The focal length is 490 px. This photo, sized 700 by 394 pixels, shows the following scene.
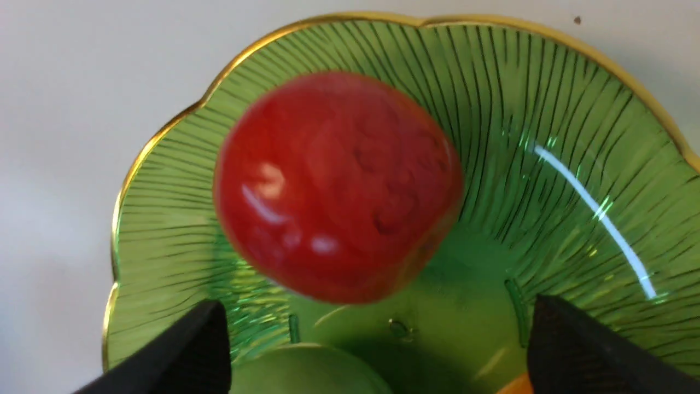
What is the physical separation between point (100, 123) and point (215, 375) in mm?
177

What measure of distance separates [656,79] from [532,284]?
0.08m

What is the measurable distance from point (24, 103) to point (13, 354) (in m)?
0.13

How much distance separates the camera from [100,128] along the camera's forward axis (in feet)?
0.79

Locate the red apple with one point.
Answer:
(336, 186)

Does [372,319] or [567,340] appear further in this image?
[372,319]

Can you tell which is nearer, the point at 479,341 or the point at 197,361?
the point at 197,361

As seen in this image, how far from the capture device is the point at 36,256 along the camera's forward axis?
255 millimetres

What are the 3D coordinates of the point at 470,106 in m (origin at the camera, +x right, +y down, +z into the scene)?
(0.044, -0.035, 0.180)

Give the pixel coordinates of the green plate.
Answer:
(547, 98)

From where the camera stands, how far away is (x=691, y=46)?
16.9 centimetres

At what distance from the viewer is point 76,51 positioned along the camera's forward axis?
244 mm

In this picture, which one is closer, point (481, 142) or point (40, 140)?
point (481, 142)

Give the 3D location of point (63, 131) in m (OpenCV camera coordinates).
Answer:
(-0.141, -0.035, 0.246)

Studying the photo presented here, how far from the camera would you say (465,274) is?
7.60 inches

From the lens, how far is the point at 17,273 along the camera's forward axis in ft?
0.85

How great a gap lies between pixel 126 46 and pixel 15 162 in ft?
0.29

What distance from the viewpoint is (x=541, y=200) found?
0.18 metres

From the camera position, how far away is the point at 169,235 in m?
0.21
